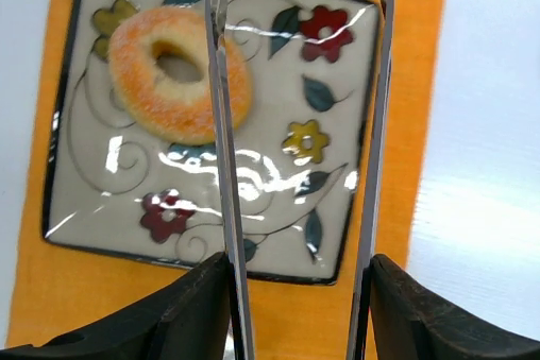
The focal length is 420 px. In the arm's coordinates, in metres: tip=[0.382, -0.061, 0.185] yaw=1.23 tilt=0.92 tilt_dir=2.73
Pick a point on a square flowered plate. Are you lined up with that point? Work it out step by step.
Square flowered plate: pixel (283, 219)
Spot straight below the gripper: (292, 241)
Error right in the image ~ -0.007 m
Error up in the image ~ 0.017 m
Image right, in the arm's axes = (cos(yaw), sin(yaw)) = (cos(1.23), sin(1.23)) = (0.334, 0.942)
Image up, in the arm's axes = (-sin(yaw), cos(yaw)) = (-0.942, 0.334)
Move = error right * image right + error up * image up = -0.007 * (0.334, 0.942) + 0.017 * (-0.942, 0.334) = (-0.018, -0.001) m
New position = tip + move = (0.382, -0.061) + (-0.018, -0.001) = (0.364, -0.062) m
Length of the move = sqrt((-0.018)**2 + (-0.001)**2) = 0.018 m
Lined up (within 0.02 m)? 0.018 < 0.02, so yes
